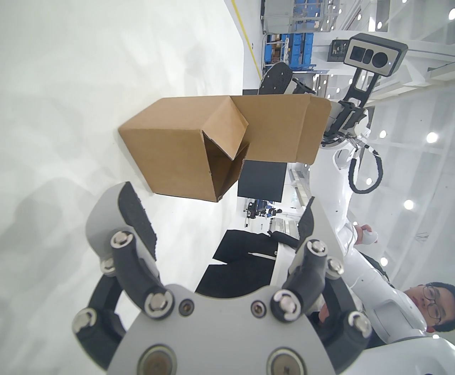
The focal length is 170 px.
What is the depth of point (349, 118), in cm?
19.6
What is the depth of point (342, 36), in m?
5.28
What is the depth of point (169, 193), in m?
0.19
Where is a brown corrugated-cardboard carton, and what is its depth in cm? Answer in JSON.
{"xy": [190, 147], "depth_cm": 13.6}
